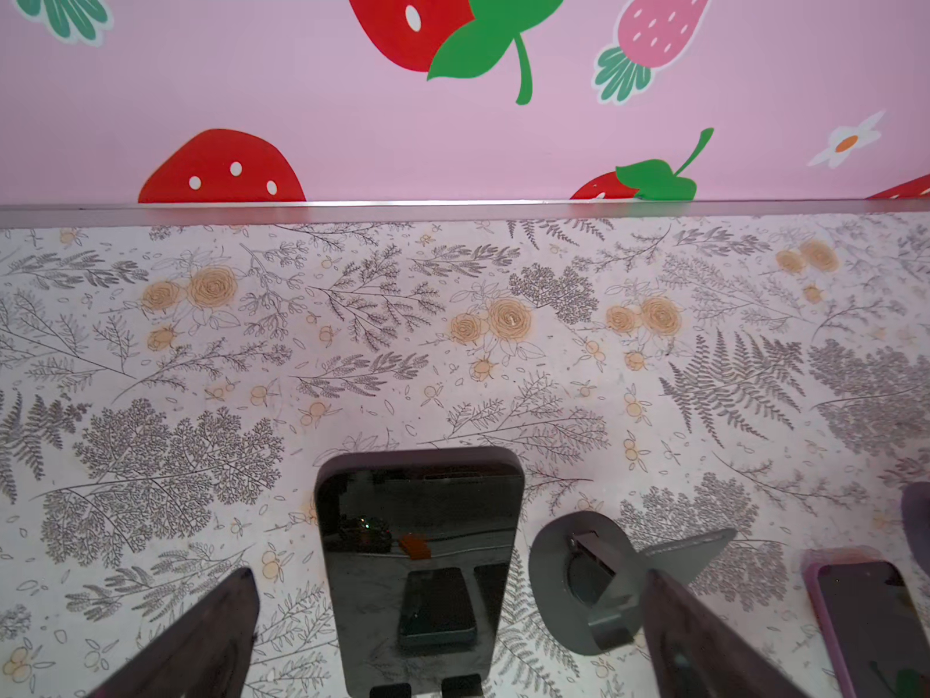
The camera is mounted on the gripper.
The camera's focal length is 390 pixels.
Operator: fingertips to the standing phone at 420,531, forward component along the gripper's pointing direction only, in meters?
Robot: Around 0.039 m forward.
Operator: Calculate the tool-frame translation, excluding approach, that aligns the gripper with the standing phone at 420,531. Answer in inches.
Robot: Move 0.4 in left and 1.0 in down.
